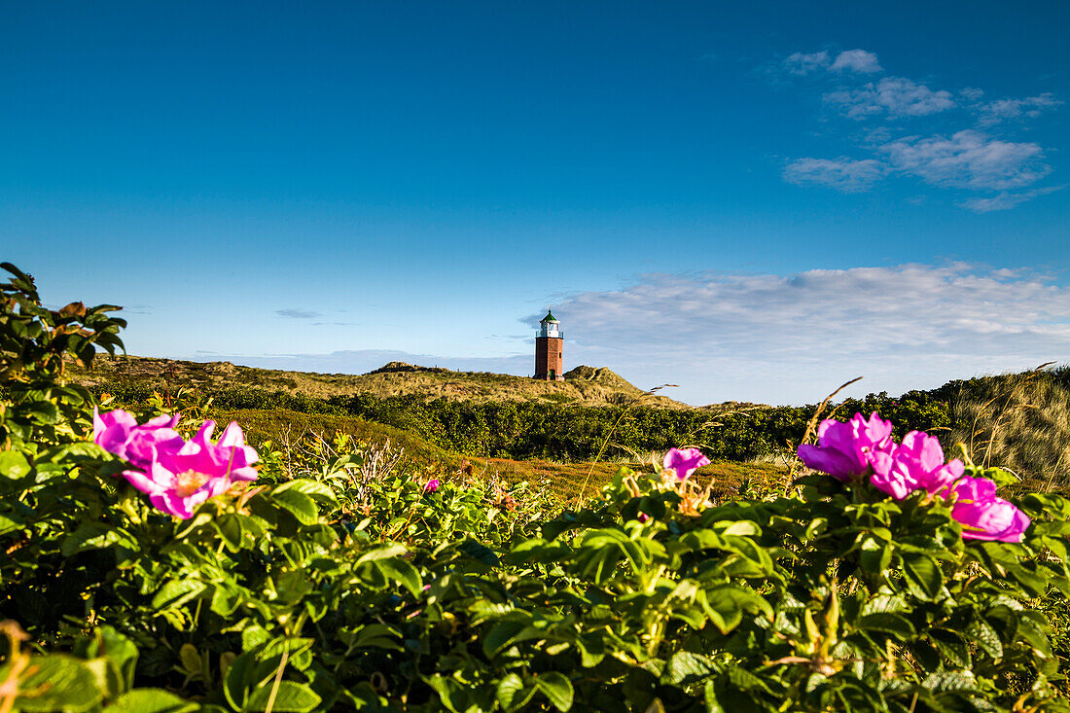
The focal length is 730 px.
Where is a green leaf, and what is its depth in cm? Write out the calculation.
Location: (150, 702)
Edge pixels: (104, 709), (199, 706)
Size in the image = √((199 - 104)² + (709 - 706)²) = 95 px
True size ≈ 4.3 cm
Distance from the camera = focal length × true size / size in the image = 730 × 4.3 / 95 = 33.0 cm
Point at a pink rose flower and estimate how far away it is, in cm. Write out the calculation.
Location: (195, 470)
Edge pixels: (141, 491), (250, 447)
Size in the image = √((250 - 141)² + (491 - 447)²) = 118 px
True size ≈ 7.7 cm
Distance from the camera = focal length × true size / size in the image = 730 × 7.7 / 118 = 47.6 cm
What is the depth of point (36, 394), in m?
0.652
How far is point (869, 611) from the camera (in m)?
0.488
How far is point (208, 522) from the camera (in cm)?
46.4
